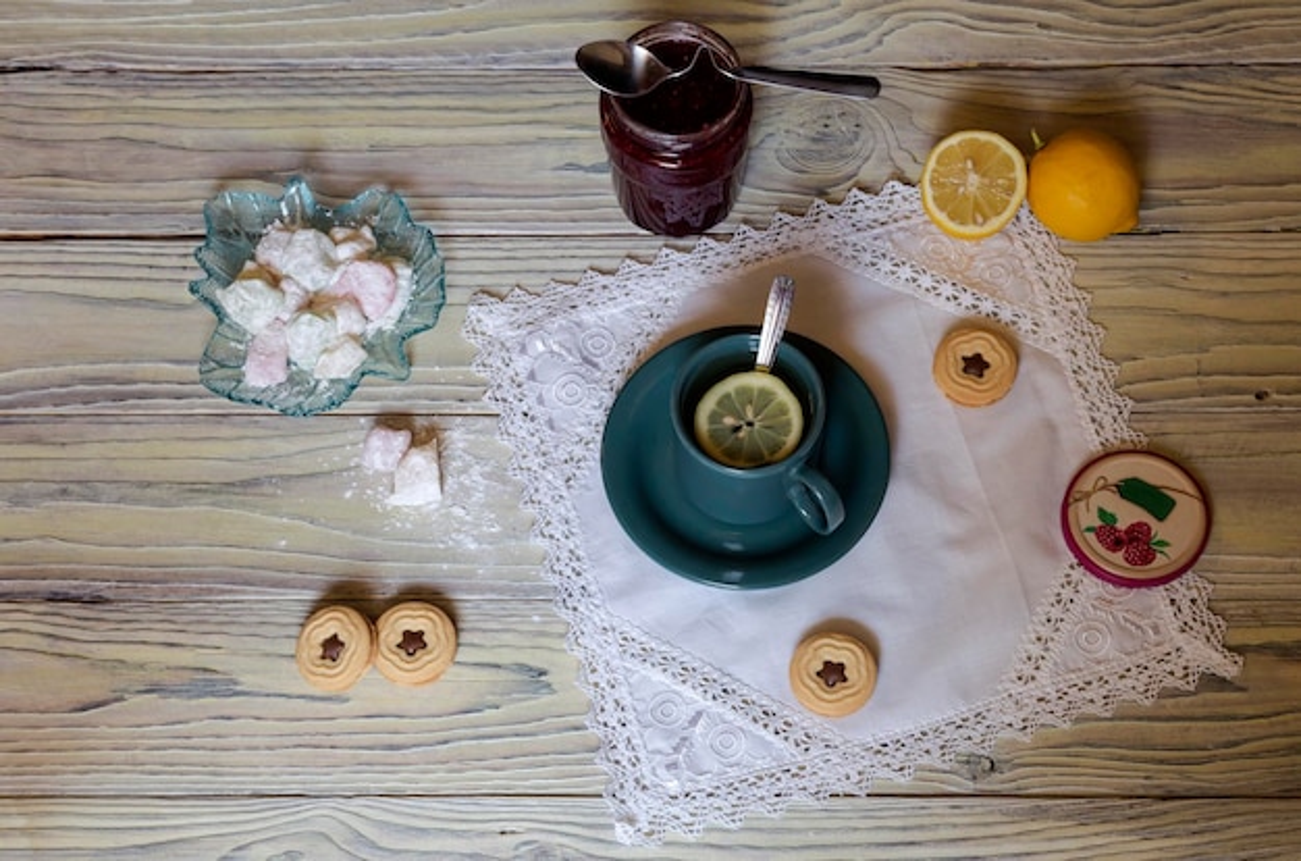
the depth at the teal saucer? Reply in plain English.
The camera is separated from the teal saucer by 0.956 metres.

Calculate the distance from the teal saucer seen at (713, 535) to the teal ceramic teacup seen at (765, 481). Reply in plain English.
The actual distance between the teal saucer seen at (713, 535) and the teal ceramic teacup seen at (765, 481) is close to 0.055 metres.

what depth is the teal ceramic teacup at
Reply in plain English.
The depth at the teal ceramic teacup is 0.914 metres.

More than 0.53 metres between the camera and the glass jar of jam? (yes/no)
yes

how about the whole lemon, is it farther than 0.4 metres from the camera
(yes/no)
yes

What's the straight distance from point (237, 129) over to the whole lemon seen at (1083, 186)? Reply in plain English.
The straight-line distance between point (237, 129) and the whole lemon seen at (1083, 186) is 0.469 metres.

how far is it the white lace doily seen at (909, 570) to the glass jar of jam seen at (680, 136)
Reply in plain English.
Measured point to point, the white lace doily seen at (909, 570) and the glass jar of jam seen at (680, 136) are 0.248 metres apart.

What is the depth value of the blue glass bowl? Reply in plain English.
The depth of the blue glass bowl is 1.047 metres.

